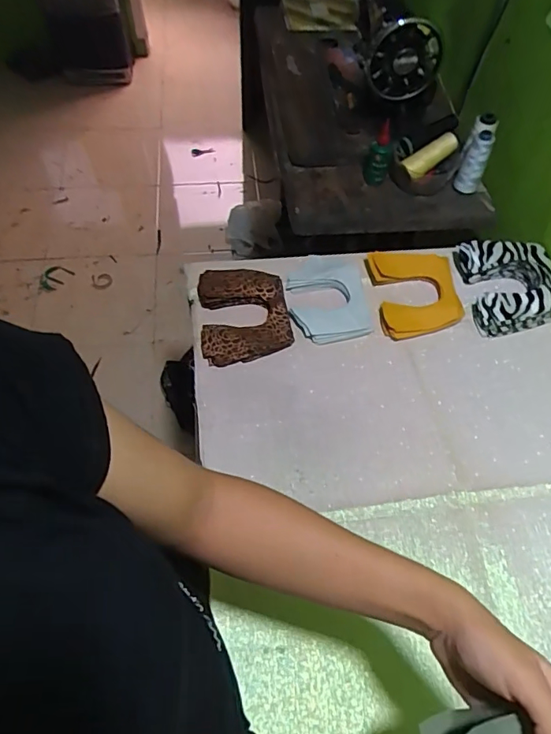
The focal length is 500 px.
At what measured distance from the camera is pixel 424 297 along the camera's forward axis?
0.801m

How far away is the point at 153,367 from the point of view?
167.7cm

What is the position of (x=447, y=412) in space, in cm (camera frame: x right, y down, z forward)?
(24.2, 6.4, 70.9)

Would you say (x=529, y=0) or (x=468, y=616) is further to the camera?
(x=529, y=0)

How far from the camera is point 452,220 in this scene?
0.952 meters

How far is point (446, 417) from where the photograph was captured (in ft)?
2.312

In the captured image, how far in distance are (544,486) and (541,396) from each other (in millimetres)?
142

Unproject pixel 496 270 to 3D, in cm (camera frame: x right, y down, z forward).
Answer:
(36.5, -15.9, 83.1)

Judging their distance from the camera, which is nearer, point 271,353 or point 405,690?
point 405,690

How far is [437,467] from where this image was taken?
66.1 cm

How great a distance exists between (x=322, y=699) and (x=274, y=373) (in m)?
0.397

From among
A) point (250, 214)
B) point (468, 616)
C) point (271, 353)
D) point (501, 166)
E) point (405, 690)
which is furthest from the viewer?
point (250, 214)

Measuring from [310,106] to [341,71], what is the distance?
0.128 metres

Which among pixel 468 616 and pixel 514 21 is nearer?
pixel 468 616

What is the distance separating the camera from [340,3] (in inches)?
49.58

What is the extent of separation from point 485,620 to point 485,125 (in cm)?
88.5

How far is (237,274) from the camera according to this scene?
80.1 cm

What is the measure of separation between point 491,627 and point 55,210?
2.207 meters

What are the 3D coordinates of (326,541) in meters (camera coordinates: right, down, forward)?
(0.038, 0.128, 0.370)

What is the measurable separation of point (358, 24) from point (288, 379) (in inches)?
38.54

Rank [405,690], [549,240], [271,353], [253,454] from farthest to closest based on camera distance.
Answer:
[549,240] → [271,353] → [253,454] → [405,690]

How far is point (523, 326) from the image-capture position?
0.793 meters

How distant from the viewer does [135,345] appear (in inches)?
68.03
